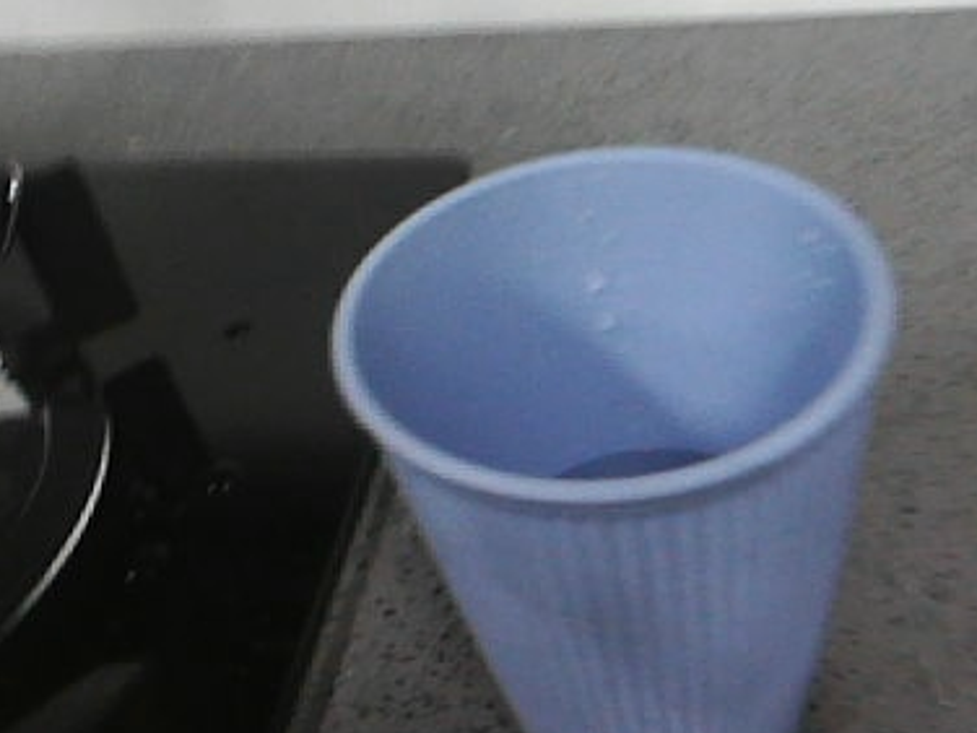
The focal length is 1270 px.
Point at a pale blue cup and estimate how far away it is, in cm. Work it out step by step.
Position in the image: (606, 357)
Endpoints: (526, 164), (807, 685)
Size in pixels = sqrt((807 - 526)^2 + (685 - 164)^2) = 592 px
Physical size ≈ 10.3 cm
Distance from the camera = focal length * physical size / size in pixels = 1270 * 10.3 / 592 = 22.1 cm
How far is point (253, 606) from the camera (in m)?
0.283
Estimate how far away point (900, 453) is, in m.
0.309
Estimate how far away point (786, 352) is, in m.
0.221
